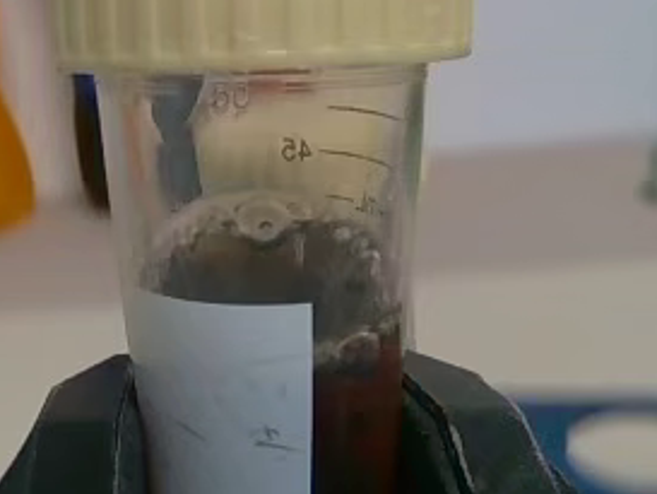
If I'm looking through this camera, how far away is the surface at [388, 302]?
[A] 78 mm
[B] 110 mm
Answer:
[A]
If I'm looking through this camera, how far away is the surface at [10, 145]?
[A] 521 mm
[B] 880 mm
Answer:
[A]
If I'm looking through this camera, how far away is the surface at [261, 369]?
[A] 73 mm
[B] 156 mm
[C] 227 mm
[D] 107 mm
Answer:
[A]
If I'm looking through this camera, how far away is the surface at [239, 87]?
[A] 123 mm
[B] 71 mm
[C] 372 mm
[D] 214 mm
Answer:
[B]
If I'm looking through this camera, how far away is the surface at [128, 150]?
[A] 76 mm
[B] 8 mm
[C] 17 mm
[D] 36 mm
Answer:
[A]
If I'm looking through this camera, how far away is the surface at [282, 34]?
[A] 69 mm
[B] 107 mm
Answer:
[A]
